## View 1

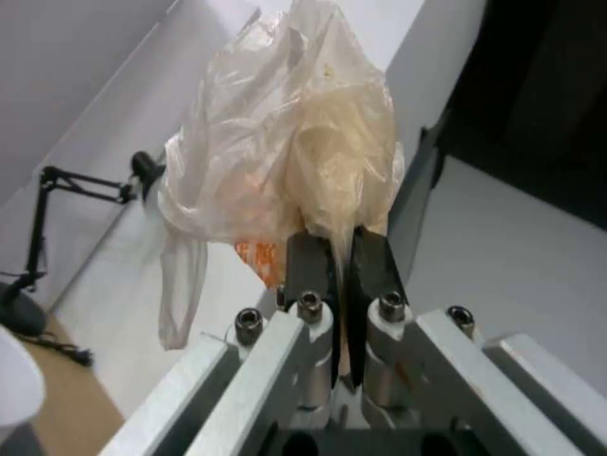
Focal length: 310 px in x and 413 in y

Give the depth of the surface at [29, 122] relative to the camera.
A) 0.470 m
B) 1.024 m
B
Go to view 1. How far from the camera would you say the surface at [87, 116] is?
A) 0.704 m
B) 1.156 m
B
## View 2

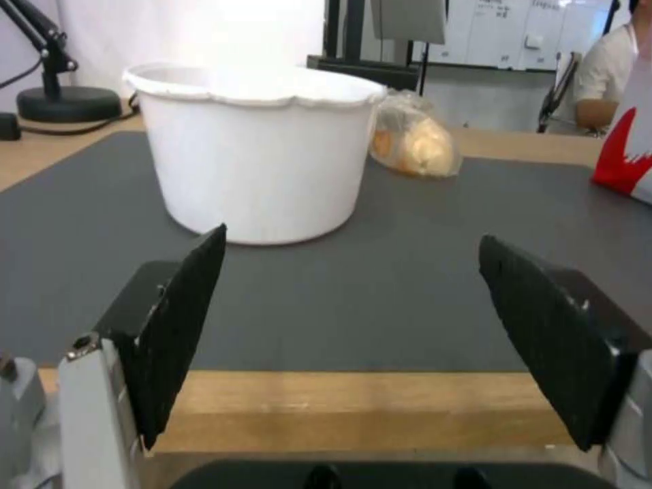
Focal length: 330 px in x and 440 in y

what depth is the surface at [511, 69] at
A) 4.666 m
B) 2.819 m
B
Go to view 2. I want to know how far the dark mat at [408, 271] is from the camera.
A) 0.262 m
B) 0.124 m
A
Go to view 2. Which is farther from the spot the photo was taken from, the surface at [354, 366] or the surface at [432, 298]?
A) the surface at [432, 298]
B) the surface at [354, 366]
A
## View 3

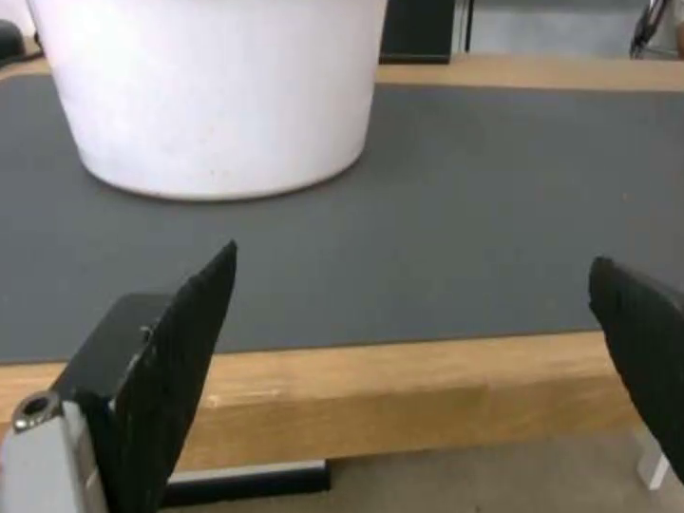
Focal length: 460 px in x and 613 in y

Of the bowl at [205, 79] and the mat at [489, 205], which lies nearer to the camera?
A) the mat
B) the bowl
B
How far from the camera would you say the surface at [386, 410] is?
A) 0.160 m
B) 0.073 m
A
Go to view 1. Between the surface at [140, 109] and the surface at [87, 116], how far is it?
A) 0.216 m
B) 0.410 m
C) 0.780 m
A
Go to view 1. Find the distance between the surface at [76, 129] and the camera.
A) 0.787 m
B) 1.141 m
B
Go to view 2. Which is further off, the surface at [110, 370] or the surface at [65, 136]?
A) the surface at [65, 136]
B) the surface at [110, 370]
A
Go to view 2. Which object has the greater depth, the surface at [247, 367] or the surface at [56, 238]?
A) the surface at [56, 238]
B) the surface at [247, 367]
A
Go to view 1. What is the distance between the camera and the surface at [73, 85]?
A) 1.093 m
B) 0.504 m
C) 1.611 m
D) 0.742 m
A
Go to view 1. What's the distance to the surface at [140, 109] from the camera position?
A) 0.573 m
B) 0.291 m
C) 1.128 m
C
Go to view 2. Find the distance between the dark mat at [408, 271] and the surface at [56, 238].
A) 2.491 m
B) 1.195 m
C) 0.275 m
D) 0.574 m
C
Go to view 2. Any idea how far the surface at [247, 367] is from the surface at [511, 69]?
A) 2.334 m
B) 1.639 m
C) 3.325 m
C
